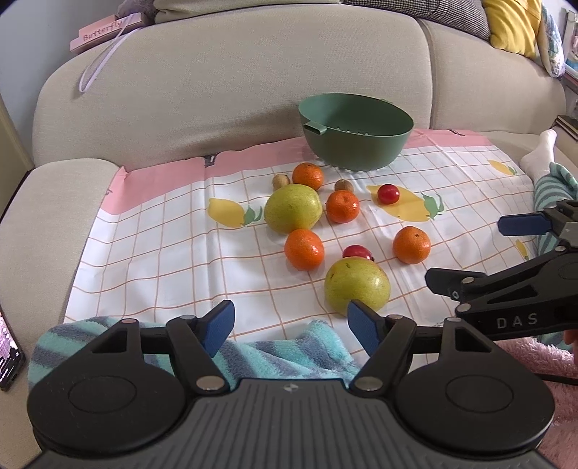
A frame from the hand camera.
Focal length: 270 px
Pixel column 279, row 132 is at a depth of 51 centimetres.
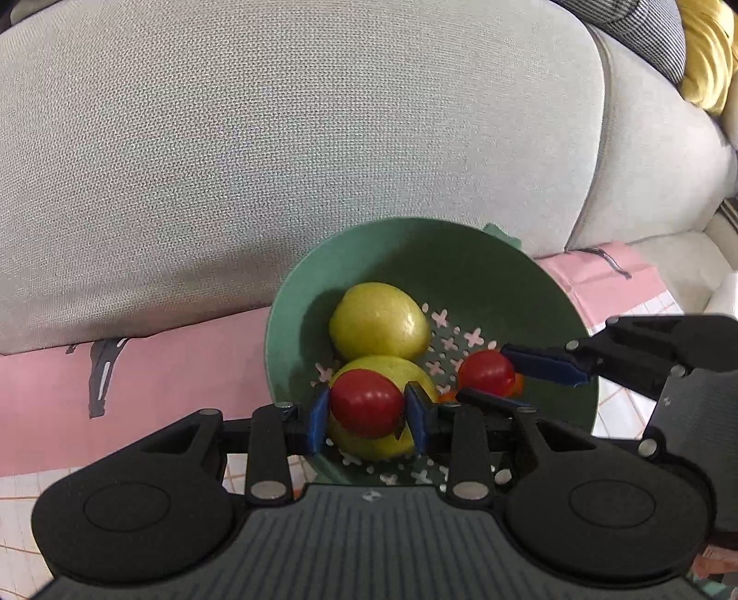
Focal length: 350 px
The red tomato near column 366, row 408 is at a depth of 13 centimetres.
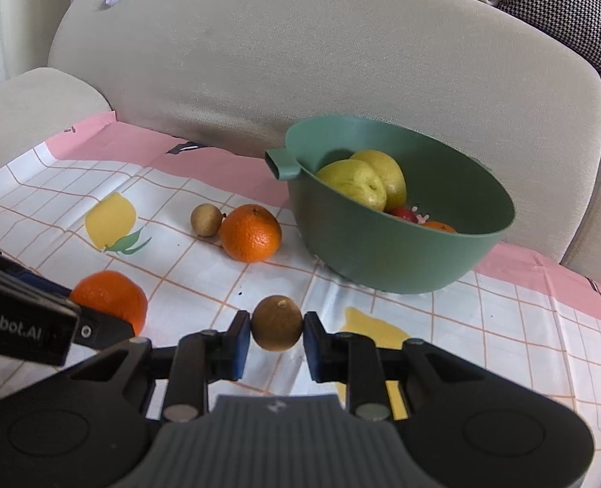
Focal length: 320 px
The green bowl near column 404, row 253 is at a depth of 19 centimetres.
